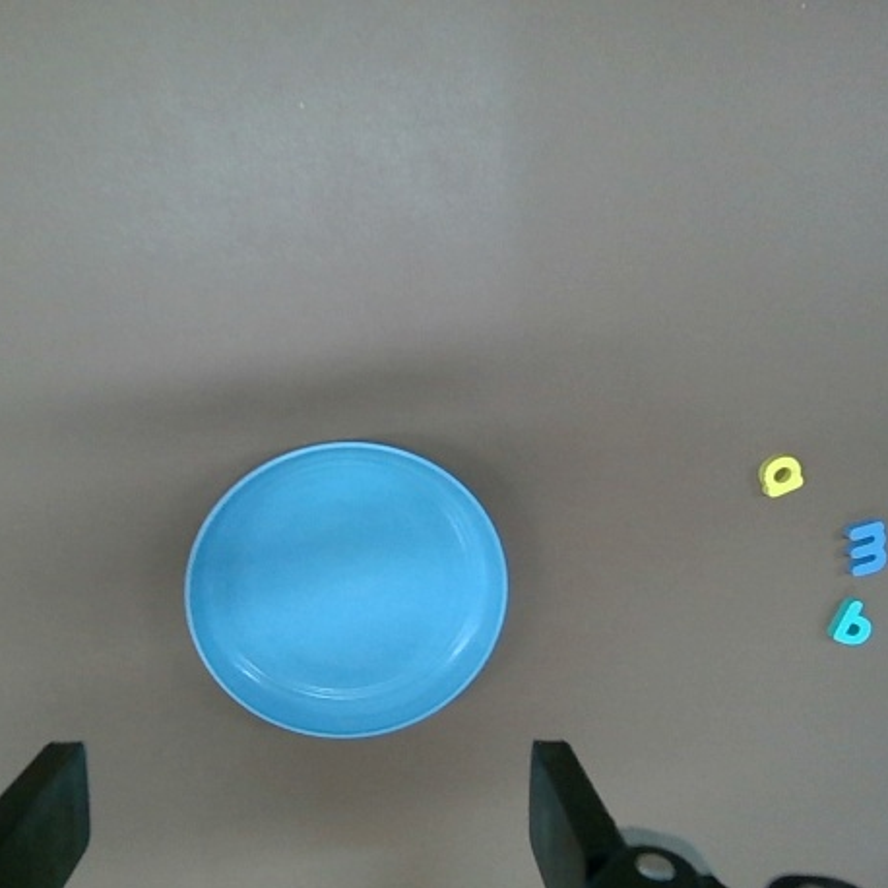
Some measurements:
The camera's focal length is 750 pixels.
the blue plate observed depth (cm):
48
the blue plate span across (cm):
20
